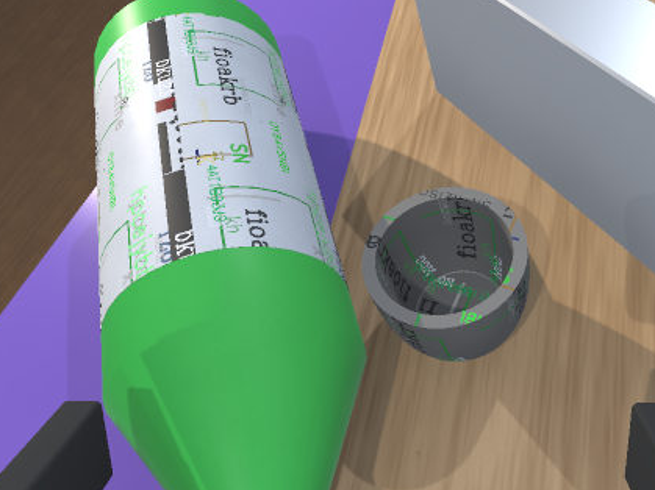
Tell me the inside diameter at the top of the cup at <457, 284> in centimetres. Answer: about 4cm
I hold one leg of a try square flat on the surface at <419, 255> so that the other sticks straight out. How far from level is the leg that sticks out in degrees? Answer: about 12°
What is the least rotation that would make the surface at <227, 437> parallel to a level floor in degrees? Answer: about 28°
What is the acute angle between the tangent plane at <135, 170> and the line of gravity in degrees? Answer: about 74°
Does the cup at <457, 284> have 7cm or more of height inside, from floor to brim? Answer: no
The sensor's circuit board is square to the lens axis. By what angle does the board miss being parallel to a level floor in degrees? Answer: about 38°
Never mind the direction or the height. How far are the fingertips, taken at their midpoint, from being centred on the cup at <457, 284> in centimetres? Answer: about 6cm
